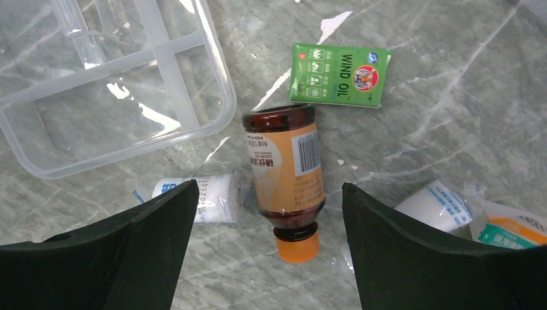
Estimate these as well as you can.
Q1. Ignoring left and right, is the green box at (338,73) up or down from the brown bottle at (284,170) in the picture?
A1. up

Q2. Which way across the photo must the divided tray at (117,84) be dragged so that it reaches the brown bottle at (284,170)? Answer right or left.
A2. right

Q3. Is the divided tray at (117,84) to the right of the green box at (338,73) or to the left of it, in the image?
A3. left

